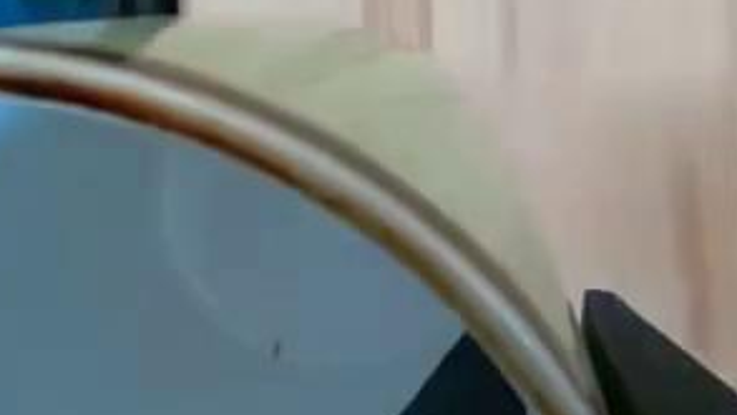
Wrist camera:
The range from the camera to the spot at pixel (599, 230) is 253 mm.
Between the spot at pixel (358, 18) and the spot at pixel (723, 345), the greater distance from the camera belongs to the spot at pixel (358, 18).
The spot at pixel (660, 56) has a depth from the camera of 248 mm.
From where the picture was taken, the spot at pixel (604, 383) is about 79 mm away.
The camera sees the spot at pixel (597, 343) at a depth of 86 mm.
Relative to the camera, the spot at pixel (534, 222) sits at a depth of 260 mm.
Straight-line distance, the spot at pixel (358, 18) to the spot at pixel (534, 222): 93 mm.
